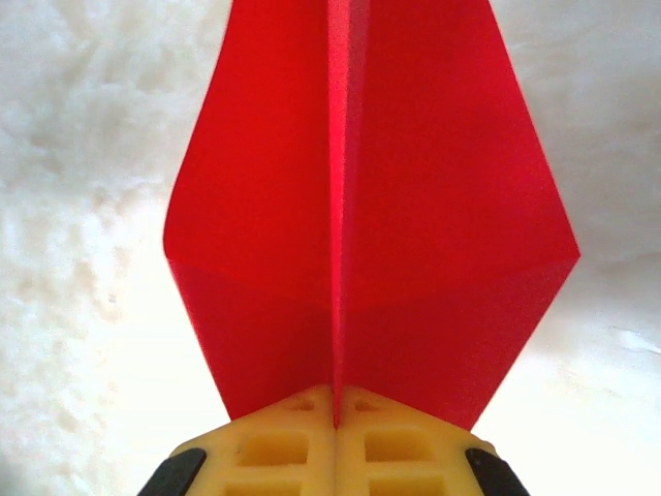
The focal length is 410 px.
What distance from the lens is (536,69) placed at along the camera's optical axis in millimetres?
148

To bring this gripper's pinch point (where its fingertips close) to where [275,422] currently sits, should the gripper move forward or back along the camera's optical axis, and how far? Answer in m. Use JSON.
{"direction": "back", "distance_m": 0.021}

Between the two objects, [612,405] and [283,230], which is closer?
[283,230]

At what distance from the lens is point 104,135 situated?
0.268 meters

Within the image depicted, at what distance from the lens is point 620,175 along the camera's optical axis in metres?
0.138

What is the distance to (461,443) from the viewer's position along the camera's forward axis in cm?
6.5

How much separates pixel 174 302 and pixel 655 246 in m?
0.230

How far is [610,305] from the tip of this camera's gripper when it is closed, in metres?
0.109

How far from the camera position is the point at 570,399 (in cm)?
14.6

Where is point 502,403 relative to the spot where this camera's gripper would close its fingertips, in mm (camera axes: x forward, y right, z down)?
(64, 66, 24)

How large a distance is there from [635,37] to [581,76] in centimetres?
1.8

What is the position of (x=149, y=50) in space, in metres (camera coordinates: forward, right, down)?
(0.246, -0.111, -0.124)

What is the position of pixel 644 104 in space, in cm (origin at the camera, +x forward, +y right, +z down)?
(13.4, 10.5, -4.9)

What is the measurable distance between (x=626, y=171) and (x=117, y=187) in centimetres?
27.2

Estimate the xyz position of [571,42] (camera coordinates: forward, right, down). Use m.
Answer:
(0.143, 0.086, -0.075)

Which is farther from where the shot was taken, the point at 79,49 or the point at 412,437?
the point at 79,49

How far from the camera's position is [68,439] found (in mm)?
297

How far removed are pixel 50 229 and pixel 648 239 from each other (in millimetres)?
358

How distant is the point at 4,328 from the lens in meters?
0.337

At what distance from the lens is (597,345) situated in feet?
0.466

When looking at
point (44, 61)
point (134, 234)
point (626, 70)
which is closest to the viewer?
point (626, 70)

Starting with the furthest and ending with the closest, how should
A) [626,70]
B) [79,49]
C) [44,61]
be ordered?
1. [44,61]
2. [79,49]
3. [626,70]

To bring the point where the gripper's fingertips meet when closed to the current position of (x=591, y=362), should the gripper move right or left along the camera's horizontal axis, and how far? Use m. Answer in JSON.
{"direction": "right", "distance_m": 0.092}

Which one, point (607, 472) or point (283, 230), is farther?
point (607, 472)

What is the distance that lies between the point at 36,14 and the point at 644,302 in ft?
1.362

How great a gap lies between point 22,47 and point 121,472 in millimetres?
326

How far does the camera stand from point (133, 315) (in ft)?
0.849
